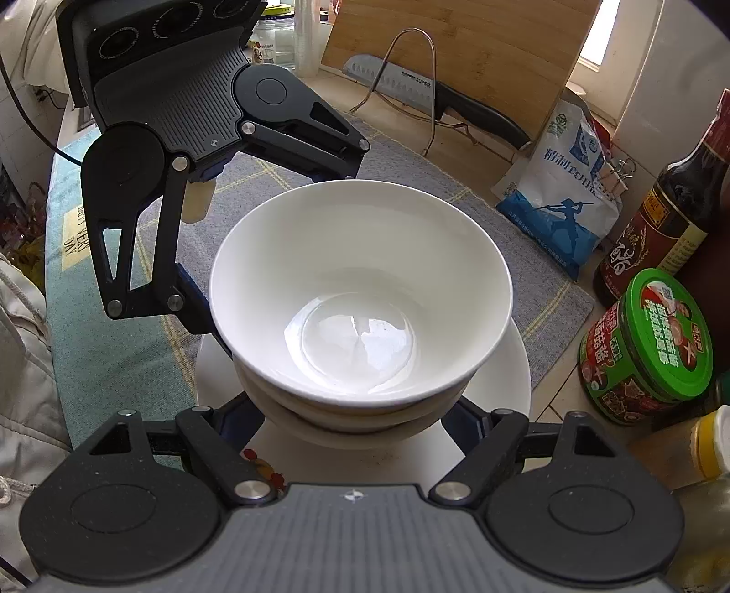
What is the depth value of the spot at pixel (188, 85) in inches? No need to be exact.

5

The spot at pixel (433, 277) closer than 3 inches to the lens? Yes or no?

No.

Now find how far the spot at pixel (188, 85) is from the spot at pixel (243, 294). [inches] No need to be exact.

4

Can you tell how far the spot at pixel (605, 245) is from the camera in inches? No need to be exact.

11

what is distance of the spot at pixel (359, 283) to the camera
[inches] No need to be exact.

6

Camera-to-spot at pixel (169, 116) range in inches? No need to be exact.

5

